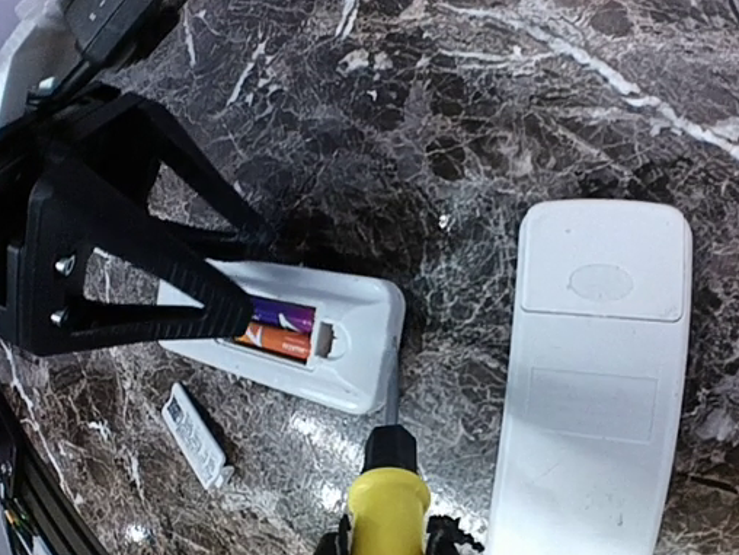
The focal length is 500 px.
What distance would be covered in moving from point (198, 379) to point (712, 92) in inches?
9.96

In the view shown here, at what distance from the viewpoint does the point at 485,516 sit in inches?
6.18

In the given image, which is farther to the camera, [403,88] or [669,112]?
[403,88]

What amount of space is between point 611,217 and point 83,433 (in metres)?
0.338

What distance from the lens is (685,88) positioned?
5.46 inches

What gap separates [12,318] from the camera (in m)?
0.132

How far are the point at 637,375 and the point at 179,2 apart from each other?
17.8 centimetres

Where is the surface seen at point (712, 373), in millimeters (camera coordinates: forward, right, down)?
(126, 105, 29)

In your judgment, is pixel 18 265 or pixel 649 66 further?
pixel 649 66

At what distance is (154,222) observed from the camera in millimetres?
142

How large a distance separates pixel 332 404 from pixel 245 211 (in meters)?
0.084

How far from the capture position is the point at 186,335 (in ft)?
0.526

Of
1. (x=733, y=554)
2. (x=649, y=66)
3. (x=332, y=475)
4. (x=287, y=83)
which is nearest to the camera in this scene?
(x=733, y=554)

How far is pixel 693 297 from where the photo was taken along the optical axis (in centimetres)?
13.2

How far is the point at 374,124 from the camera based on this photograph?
0.200 meters

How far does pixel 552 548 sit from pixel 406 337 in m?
0.090

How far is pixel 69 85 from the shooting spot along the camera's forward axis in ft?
0.456

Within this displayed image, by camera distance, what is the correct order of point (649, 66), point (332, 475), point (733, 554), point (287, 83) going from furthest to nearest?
point (287, 83) > point (332, 475) > point (649, 66) > point (733, 554)

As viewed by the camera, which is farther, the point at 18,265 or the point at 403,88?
the point at 403,88

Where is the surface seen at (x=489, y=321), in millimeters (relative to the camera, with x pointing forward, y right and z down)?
(166, 41, 15)

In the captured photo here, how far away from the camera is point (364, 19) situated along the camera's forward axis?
0.694 feet

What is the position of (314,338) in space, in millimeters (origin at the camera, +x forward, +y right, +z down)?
(177, -20, 22)

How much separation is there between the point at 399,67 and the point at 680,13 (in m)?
0.116
